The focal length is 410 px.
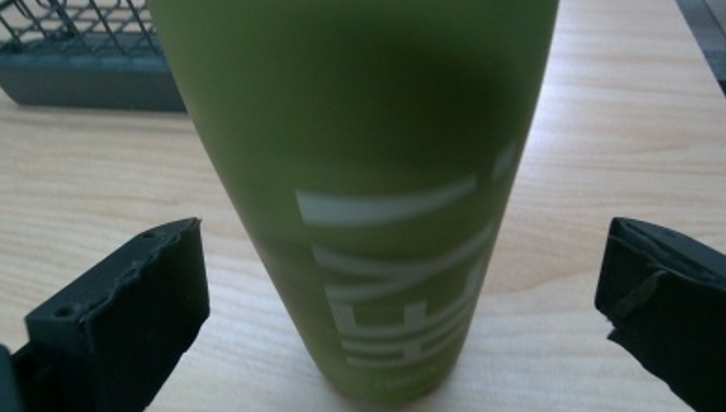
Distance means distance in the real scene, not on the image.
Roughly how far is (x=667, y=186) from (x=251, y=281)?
0.23 metres

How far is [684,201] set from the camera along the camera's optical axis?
0.21 metres

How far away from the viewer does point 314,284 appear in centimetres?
9.8

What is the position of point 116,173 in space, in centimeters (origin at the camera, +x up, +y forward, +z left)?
(2.2, 27.2, 16.6)

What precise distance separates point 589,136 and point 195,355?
9.97 inches

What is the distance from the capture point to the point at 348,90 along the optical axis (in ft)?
0.16

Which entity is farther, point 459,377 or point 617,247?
point 459,377

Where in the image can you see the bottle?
[364,149]

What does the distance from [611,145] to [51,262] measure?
33.6cm

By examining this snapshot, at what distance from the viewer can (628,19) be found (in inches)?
12.94

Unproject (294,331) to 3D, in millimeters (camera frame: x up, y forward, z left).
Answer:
(-59, 189, 32)

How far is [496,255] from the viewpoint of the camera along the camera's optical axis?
8.00 inches

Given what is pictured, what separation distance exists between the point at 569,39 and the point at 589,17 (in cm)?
4.3

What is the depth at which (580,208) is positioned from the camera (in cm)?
21.5

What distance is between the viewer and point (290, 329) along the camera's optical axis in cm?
19.0

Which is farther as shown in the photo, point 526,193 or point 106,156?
point 106,156

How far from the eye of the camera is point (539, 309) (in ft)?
0.60

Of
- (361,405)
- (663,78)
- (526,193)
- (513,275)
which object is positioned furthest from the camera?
(663,78)
